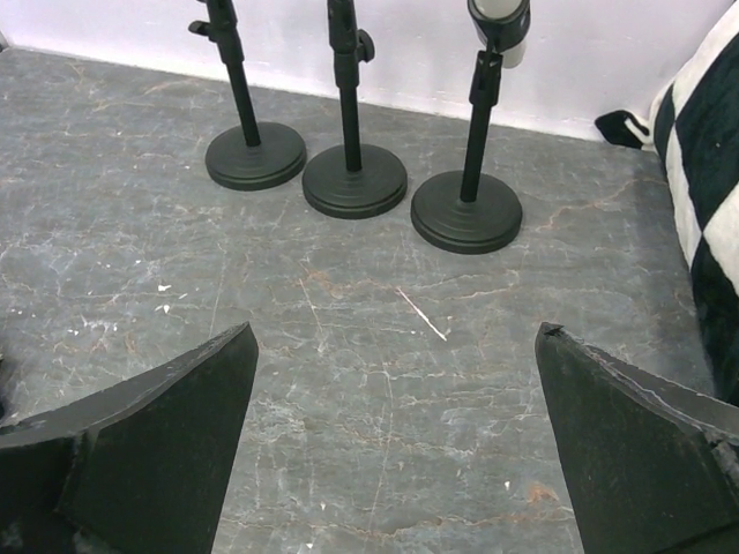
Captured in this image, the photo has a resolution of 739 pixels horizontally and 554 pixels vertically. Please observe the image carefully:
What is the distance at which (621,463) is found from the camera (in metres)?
0.09

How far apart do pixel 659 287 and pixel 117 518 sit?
465 mm

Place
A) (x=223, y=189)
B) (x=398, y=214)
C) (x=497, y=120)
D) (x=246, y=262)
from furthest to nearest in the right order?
1. (x=497, y=120)
2. (x=223, y=189)
3. (x=398, y=214)
4. (x=246, y=262)

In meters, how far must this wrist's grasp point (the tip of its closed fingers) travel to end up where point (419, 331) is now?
0.27

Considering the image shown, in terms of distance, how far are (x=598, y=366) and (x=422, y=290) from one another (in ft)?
1.11

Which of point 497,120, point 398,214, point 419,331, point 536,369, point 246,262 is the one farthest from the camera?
point 497,120

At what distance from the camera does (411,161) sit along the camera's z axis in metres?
0.57

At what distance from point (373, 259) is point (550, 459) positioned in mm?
230

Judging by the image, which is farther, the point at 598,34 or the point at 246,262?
the point at 598,34

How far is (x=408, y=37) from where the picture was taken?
0.61m

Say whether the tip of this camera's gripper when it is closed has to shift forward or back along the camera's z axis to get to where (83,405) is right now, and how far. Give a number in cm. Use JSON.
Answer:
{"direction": "back", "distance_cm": 5.9}

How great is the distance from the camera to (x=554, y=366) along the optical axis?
0.13 meters

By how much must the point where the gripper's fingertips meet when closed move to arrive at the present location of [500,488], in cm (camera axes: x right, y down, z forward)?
(8.0, 12.4, 17.7)

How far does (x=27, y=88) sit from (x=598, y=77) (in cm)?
74.5

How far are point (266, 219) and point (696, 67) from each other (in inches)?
16.86

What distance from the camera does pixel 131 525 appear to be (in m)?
0.08

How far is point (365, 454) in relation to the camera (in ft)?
1.14

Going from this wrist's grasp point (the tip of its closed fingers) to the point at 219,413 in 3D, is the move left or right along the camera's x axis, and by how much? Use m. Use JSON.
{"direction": "left", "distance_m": 0.044}

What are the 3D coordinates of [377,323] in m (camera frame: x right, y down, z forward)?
(0.007, 0.039, 0.420)

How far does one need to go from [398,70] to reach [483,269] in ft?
1.07

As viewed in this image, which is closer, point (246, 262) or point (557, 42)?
point (246, 262)

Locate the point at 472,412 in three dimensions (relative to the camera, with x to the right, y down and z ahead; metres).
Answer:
(0.077, 0.100, 0.364)

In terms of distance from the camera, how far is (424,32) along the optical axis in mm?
600

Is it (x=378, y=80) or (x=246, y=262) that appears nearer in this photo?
(x=246, y=262)

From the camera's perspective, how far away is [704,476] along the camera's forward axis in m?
0.07

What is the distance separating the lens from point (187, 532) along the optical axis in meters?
0.10

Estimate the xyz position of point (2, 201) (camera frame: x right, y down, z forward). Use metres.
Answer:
(-0.383, -0.079, 0.545)
